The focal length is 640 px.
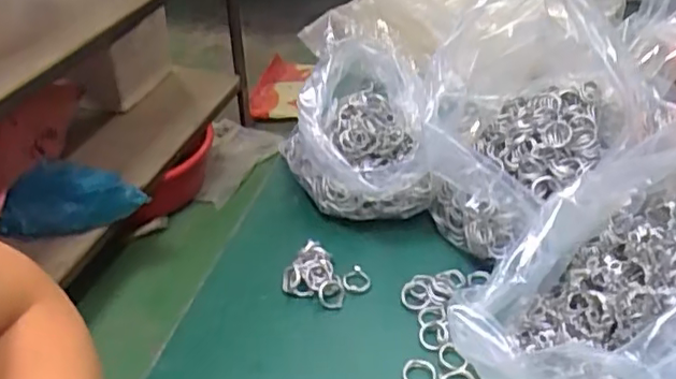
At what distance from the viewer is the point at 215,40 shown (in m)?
2.439

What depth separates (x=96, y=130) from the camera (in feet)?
5.018

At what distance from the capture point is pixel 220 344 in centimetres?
45.1

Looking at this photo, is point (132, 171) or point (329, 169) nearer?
point (329, 169)

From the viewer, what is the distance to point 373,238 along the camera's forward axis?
535 mm

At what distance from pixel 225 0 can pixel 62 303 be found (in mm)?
2078

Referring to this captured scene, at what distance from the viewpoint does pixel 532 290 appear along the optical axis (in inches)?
16.20

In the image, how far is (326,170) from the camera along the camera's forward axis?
53.2 centimetres

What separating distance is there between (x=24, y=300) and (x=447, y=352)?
269mm

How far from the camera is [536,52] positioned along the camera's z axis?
1.964 feet

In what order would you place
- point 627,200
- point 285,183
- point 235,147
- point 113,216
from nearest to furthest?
point 627,200, point 285,183, point 113,216, point 235,147

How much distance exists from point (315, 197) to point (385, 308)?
12.3 cm

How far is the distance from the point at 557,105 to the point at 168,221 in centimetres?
128.2

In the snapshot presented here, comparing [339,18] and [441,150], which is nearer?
[441,150]

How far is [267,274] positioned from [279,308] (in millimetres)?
32

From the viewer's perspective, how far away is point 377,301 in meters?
0.482

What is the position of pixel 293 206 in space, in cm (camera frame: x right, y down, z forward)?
(-4.0, 1.6, 58.6)

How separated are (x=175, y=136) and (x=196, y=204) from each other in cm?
18.3

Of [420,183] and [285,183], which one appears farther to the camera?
[285,183]

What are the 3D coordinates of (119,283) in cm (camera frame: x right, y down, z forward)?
(-52.0, 22.5, 152.2)

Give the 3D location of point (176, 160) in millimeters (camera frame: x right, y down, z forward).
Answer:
(-388, -70, 1535)

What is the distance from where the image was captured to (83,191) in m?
1.253

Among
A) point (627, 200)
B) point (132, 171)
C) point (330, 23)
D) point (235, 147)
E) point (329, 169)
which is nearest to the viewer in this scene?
point (627, 200)
